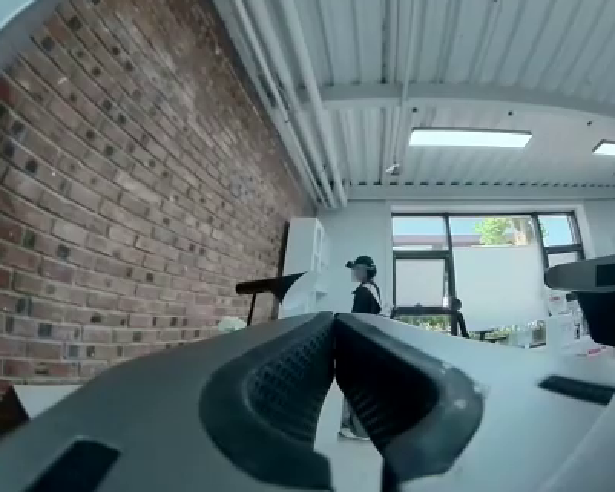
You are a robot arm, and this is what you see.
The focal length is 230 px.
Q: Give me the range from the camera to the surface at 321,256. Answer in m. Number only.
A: 2.45
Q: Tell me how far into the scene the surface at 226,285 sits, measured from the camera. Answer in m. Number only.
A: 1.39
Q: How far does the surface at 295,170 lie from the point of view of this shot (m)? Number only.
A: 2.44
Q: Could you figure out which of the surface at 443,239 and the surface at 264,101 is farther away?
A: surface at 443,239
